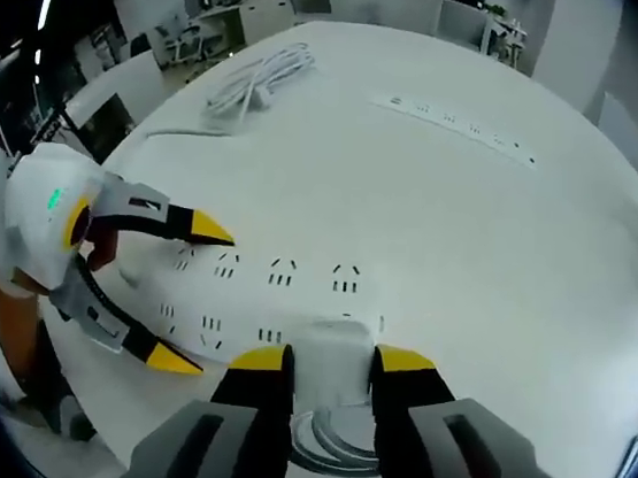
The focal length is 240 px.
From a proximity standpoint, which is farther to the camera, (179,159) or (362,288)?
(179,159)

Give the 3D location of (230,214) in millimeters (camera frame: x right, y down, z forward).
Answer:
(-87, -24, 228)

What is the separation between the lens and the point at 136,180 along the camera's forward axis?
0.279 m

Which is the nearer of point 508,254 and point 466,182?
point 508,254

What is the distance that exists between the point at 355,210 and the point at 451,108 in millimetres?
255

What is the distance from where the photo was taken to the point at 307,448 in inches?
5.15

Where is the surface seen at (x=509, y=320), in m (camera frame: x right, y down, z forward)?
(0.164, 0.070, 0.154)

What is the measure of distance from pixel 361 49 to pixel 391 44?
0.117m

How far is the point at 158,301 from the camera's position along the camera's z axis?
162 mm

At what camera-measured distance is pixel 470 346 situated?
0.492ft

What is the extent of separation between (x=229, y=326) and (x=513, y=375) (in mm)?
232

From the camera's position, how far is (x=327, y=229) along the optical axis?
0.690 ft

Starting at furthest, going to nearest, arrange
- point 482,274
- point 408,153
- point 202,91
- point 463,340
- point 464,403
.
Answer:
1. point 202,91
2. point 408,153
3. point 482,274
4. point 463,340
5. point 464,403

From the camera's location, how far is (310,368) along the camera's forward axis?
0.089 meters

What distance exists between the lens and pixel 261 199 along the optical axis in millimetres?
233

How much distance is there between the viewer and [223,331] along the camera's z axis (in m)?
0.153

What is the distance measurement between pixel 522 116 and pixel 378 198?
392 mm

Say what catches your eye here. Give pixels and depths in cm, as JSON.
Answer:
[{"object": "narrow built-in socket strip", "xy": [459, 124], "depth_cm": 27.3}, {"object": "power strip", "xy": [252, 302], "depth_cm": 15.7}, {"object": "charger", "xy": [335, 354], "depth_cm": 9.0}]
